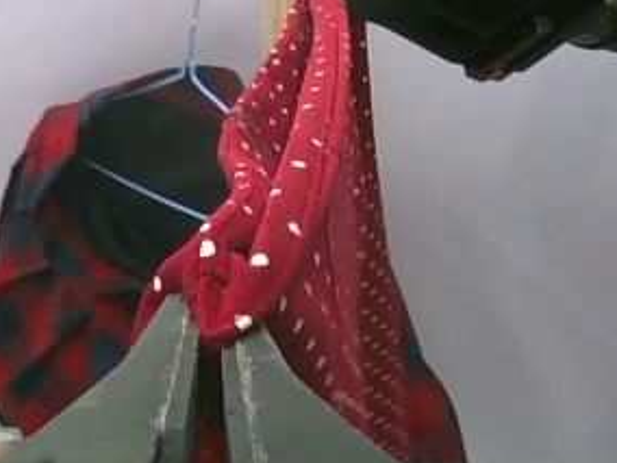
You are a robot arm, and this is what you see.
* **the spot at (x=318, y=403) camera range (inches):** 3.8
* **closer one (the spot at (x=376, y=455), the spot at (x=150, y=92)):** spot at (x=376, y=455)
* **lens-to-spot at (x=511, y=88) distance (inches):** 31.9
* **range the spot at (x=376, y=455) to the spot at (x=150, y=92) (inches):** 27.1
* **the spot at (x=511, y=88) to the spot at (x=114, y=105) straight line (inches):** 14.4
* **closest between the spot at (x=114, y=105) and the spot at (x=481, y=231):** spot at (x=114, y=105)
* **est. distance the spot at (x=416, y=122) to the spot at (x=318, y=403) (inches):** 29.9
